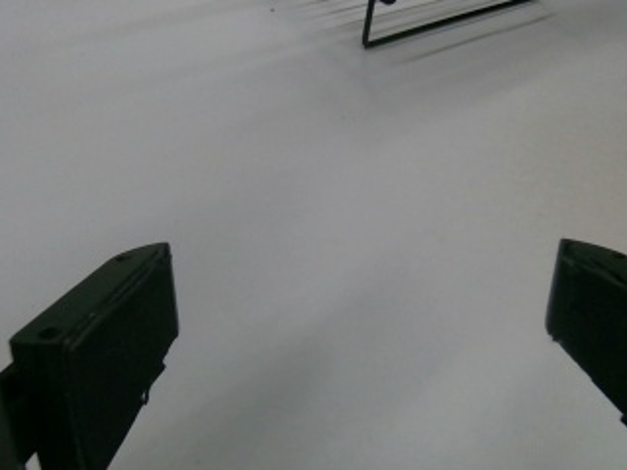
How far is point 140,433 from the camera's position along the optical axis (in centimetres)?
13.4

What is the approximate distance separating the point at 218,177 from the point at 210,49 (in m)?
0.113

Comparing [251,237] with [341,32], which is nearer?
[251,237]

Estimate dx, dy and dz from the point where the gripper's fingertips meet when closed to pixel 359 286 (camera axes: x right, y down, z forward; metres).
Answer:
(0.008, 0.014, 0.060)

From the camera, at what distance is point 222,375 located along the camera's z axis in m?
0.147

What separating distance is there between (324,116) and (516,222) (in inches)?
4.52

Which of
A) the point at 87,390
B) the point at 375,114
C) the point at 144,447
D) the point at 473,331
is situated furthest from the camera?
the point at 375,114

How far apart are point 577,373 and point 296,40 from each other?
0.249m

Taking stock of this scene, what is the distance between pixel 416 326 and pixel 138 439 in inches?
4.10

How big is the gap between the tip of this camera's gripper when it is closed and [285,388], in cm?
5.9

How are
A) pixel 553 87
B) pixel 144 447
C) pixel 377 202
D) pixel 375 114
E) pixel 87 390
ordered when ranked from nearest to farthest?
pixel 87 390 < pixel 144 447 < pixel 377 202 < pixel 375 114 < pixel 553 87

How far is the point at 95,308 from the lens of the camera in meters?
0.067

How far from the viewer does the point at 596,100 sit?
0.274 m

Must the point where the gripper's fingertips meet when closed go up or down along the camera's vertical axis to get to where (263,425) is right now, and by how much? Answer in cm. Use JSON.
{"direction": "down", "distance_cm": 5.5}

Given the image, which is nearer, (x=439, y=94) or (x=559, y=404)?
(x=559, y=404)

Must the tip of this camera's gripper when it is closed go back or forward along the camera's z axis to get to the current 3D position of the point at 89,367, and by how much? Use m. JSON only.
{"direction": "back", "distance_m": 0.050}

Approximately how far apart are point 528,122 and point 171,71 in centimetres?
21.5

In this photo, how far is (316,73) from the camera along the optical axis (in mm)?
263

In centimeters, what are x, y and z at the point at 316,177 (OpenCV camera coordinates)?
(0.2, -2.8, 20.9)

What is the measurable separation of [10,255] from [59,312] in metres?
0.130

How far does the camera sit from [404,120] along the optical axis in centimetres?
24.2

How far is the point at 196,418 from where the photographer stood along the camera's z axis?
0.138 metres

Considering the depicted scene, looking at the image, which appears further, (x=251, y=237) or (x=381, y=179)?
(x=381, y=179)

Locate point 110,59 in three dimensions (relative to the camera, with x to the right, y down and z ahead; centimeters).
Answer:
(-12.1, -10.5, 25.3)

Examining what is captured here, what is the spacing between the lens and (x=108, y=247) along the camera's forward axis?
175 mm

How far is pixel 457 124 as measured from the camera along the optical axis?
0.244m

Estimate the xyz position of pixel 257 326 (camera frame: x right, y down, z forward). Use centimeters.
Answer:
(-2.1, 3.4, 15.9)
